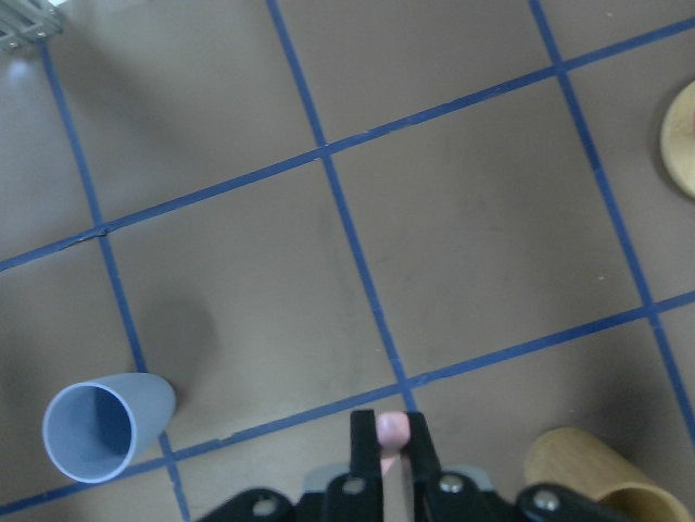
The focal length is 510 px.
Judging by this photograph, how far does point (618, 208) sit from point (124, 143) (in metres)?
0.486

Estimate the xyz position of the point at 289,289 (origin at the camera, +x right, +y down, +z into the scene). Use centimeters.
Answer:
(-5.9, 2.8, 49.5)

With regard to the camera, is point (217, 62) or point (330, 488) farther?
point (217, 62)

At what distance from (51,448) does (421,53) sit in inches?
18.66

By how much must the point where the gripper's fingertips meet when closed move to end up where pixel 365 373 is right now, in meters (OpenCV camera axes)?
(0.003, 0.051, 0.326)

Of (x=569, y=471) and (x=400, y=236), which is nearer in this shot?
(x=569, y=471)

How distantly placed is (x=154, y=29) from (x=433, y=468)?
532 mm

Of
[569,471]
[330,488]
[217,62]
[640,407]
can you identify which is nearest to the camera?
[330,488]

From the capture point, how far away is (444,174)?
483 millimetres

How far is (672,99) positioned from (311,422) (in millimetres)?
455

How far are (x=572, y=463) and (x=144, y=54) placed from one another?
54.6cm

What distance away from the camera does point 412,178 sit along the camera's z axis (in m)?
0.486

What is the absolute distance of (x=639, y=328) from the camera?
18.22 inches

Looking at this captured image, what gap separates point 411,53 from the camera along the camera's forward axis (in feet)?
1.603

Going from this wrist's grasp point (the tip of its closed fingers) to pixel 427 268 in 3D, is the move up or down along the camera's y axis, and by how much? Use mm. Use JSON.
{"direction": "up", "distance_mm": 51}

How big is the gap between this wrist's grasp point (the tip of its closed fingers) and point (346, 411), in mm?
339

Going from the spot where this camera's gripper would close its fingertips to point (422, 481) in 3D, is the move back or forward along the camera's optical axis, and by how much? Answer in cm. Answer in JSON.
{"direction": "back", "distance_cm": 4.2}

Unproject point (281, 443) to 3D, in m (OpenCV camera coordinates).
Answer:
(-0.066, 0.177, 0.493)

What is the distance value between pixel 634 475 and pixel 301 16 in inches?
19.19

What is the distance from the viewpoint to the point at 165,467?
0.504 meters

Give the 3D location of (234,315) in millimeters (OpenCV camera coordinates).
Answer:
(-115, 54, 500)

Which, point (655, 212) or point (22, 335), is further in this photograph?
point (22, 335)

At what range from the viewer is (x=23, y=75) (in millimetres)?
527

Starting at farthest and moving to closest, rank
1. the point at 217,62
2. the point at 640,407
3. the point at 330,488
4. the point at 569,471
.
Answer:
the point at 217,62 → the point at 640,407 → the point at 569,471 → the point at 330,488

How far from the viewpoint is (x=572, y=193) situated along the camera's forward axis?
0.471 m

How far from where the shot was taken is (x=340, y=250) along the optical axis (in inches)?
19.33

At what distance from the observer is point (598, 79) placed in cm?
47.1
